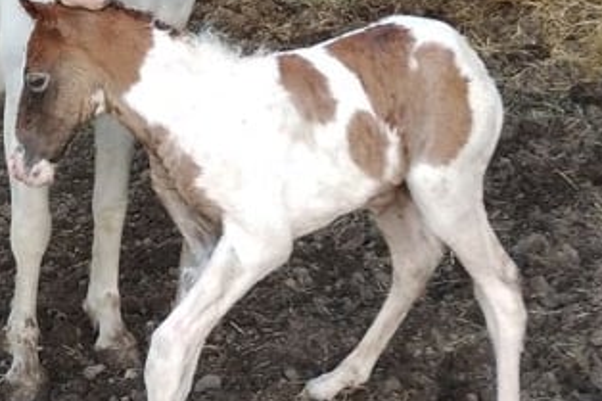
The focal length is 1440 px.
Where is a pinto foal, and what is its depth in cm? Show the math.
Position in the image: (280, 190)
Opposite edges: (22, 0), (516, 357)
Span in pixels = sqrt((516 - 22)^2 + (357 - 0)^2) = 609 px
Actual span ≈ 107.3 cm
Distance from the camera = focal length * actual span / span in pixels = 1440 * 107.3 / 609 = 253.7 cm
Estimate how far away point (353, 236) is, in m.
3.09
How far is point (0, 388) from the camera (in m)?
3.01
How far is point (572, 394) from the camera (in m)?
2.68
